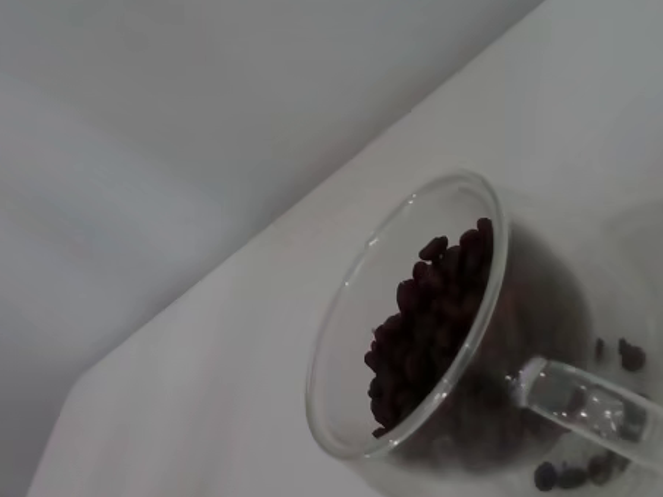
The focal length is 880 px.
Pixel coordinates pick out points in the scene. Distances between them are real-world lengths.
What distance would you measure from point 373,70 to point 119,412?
366 mm

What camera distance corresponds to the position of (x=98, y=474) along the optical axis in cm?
68.5

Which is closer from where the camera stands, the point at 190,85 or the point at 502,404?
the point at 502,404

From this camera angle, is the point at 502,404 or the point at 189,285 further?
the point at 189,285

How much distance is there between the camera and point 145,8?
1.626ft

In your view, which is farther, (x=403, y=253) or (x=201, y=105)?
(x=201, y=105)

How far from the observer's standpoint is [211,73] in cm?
52.7

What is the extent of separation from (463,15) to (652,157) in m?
0.192

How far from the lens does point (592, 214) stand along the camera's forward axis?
1.033 feet

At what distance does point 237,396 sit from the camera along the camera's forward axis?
1.714ft

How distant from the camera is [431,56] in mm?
490

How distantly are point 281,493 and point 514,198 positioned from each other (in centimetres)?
17.8

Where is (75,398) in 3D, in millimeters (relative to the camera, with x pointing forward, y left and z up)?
(858, 241, -141)

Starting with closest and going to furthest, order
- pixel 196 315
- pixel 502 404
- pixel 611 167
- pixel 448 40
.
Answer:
pixel 502 404, pixel 611 167, pixel 448 40, pixel 196 315

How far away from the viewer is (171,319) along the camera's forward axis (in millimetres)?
709

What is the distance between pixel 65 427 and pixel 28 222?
0.254 m

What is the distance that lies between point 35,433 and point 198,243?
416 mm

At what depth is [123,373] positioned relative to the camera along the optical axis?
2.483 ft

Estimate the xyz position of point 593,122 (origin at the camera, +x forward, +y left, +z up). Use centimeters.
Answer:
(34.1, -10.2, 4.9)

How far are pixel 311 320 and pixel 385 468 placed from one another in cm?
25.6

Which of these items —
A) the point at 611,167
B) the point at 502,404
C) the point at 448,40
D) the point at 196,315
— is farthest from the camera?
the point at 196,315

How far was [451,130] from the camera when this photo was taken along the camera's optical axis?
44.5 cm

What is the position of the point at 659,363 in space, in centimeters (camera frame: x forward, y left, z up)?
(25.2, -9.4, -3.3)
